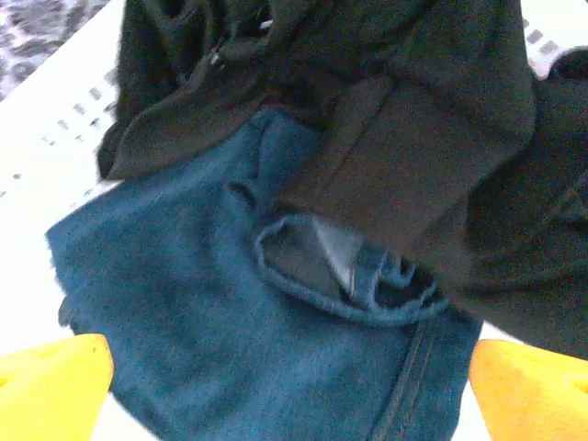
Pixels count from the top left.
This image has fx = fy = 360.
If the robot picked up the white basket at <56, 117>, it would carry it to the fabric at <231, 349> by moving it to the right in the frame.
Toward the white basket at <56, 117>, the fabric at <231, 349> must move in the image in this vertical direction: up.
